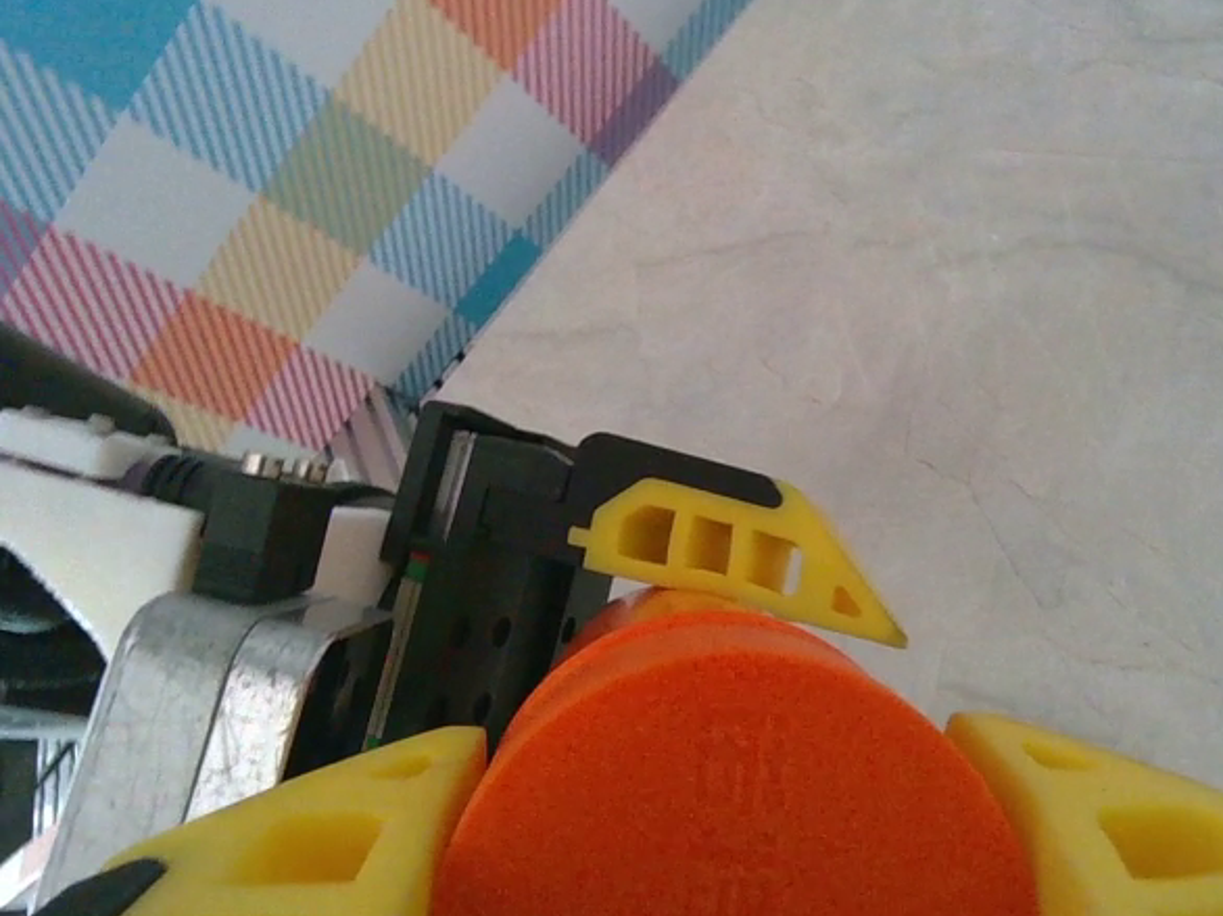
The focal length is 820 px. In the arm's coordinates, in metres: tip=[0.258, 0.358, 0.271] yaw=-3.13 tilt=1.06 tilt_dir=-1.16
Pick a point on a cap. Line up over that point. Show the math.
Cap: at (731, 791)
Spot straight below the gripper: (1094, 836)
Gap right in the image ≈ 0.021 m (as if seen from straight overhead; perspective puts the point's pixel left of the landing spot)
Gap up in the image ≈ -0.005 m (as if seen from straight overhead; perspective puts the point's pixel above the landing spot)
Image right, in the arm's axes = (cos(yaw), sin(yaw)) = (cos(-3.13), sin(-3.13)) = (-1.000, -0.012)
Image up, in the arm's axes = (-sin(yaw), cos(yaw)) = (0.012, -1.000)
Move = gap right · image right + gap up · image up = 0.021 · (-1.000, -0.012) + (-0.005) · (0.012, -1.000) = (-0.021, 0.005) m
New position = tip + move = (0.258, 0.358) + (-0.021, 0.005) = (0.237, 0.363) m
Length of the move = √((-0.021)² + 0.005²) = 0.022 m
Lined up before moving (within 0.02 m)? 0.022 ≥ 0.02, so no
